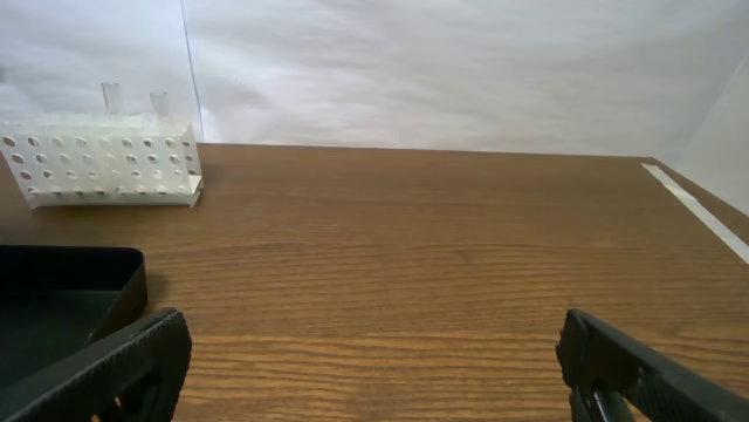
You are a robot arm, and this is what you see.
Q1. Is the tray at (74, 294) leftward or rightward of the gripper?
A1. left

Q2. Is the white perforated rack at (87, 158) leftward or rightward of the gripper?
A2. left

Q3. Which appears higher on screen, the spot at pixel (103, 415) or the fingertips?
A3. the fingertips

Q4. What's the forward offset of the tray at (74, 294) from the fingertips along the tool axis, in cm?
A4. around 14 cm

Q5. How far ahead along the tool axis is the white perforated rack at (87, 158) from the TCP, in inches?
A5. around 11 in

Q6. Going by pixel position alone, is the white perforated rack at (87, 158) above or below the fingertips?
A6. above

